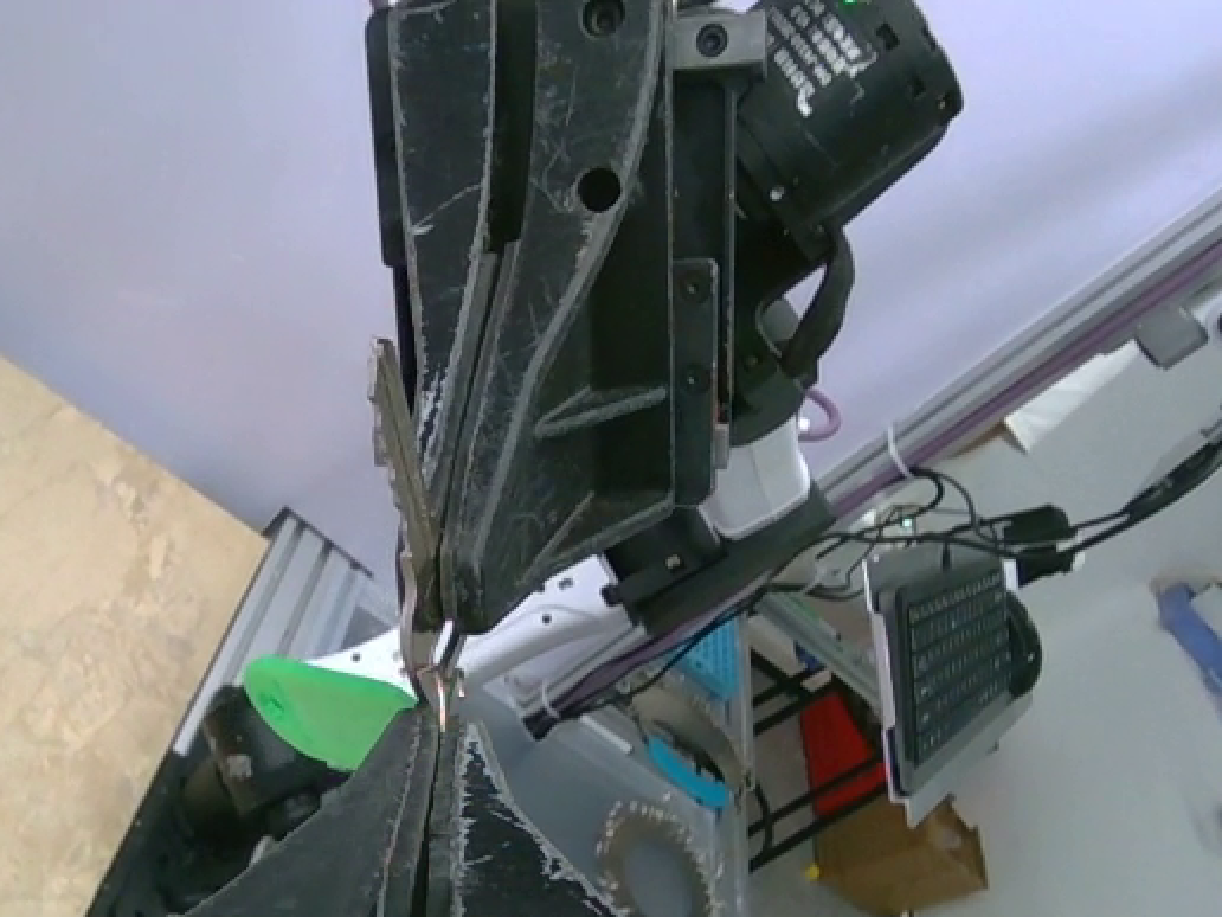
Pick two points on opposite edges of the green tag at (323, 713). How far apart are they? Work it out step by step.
Real span ≈ 5.0 cm
Edge pixels: (313, 756), (334, 671)
Apparent span = sqrt((334 - 313)^2 + (756 - 671)^2) = 88 px
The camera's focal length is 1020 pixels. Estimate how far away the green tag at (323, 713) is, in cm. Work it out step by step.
Distance = focal length * real span / apparent span = 1020 * 5.0 / 88 = 58.0 cm
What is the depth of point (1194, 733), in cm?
247.6
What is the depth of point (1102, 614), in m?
2.840
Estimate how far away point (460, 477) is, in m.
0.153
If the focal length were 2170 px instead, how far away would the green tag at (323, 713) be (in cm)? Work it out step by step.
Distance = focal length * real span / apparent span = 2170 * 5.0 / 88 = 123.3 cm
